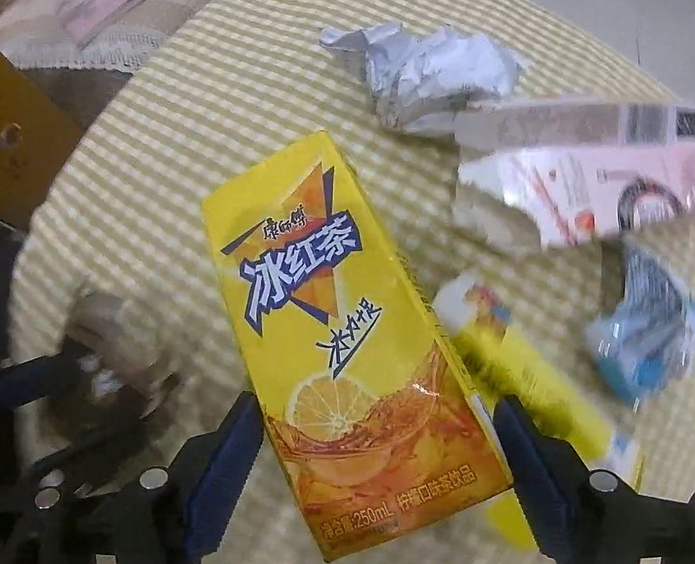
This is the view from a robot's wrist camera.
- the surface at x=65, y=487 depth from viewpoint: 3.6 inches
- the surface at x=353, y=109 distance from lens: 7.6 inches
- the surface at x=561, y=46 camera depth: 7.9 inches
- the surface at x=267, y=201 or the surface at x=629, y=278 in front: the surface at x=267, y=201
